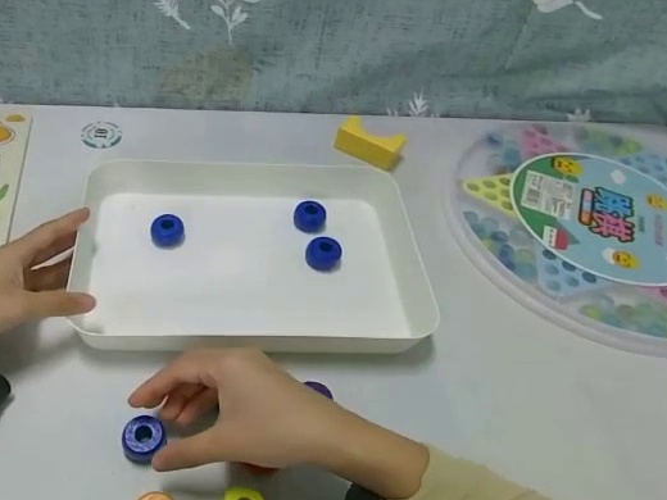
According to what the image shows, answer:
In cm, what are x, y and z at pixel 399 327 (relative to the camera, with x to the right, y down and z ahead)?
(4.7, 6.4, 50.9)

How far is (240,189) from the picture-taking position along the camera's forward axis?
553 mm

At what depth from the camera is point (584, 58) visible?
681 millimetres

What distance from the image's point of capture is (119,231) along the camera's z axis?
0.507 m

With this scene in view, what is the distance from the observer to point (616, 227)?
2.010 ft

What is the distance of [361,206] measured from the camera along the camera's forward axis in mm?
578

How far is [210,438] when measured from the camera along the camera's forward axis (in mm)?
358

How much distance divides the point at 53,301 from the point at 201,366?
11.3 cm

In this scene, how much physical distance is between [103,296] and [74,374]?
74 millimetres

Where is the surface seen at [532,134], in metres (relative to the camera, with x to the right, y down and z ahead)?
(0.200, -0.134, 0.684)

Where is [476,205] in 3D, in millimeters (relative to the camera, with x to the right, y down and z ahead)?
(126, -47, 602)

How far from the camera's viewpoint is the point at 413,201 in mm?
598

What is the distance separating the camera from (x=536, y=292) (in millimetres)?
556

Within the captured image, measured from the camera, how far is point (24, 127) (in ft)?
1.840
